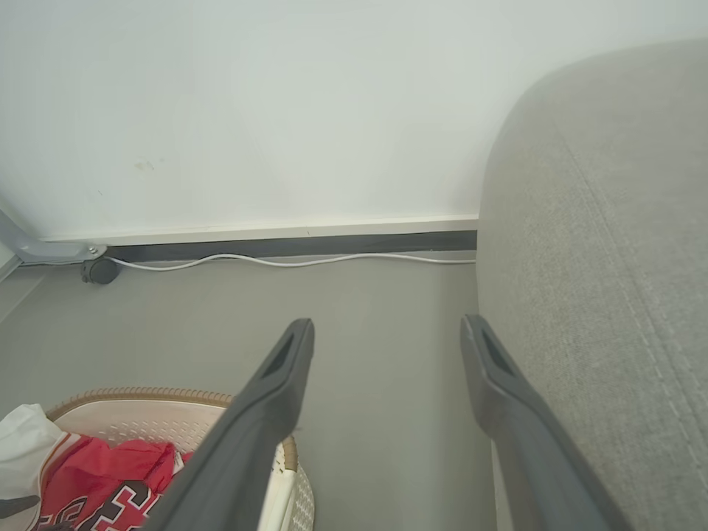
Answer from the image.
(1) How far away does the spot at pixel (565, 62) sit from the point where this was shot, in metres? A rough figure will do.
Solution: 0.45 metres
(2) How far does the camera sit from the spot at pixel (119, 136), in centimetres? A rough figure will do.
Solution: 65 centimetres
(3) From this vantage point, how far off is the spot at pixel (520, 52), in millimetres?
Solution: 459 millimetres
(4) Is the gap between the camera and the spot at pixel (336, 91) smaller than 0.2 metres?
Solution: no
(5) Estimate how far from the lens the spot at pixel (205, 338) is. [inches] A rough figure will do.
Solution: 25 inches
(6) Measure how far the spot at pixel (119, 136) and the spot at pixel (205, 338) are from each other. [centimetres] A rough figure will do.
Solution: 37 centimetres
